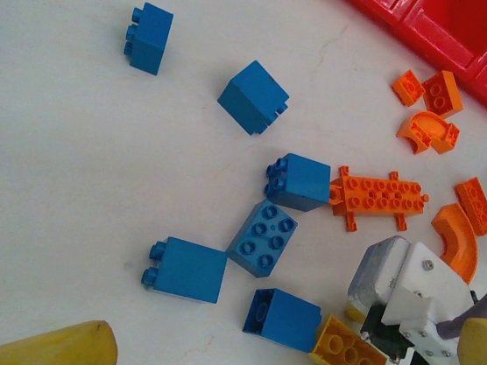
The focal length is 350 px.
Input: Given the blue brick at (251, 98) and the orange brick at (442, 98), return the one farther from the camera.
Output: Probably the orange brick.
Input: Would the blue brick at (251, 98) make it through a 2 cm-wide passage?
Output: no
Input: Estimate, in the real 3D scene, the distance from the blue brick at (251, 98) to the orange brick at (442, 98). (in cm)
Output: Around 25.1 cm.
